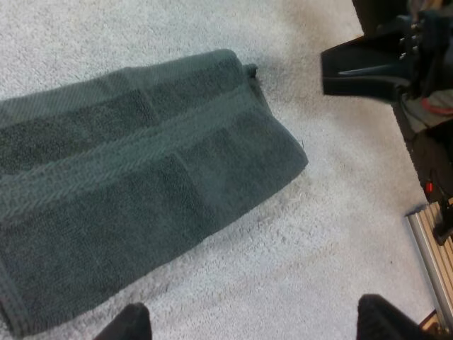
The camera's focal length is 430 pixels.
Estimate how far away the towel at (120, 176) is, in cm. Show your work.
Actual size ≈ 13.6 cm
Endpoints: (68, 85), (169, 261)
Size in pixels = √((169 − 68)² + (261 − 85)²) = 203 px
Depth = focal length × actual size ÷ size in pixels = 430 × 13.6 ÷ 203 = 28.8 cm
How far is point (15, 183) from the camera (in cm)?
25.0
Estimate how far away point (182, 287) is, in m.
0.304
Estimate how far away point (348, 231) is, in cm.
44.9
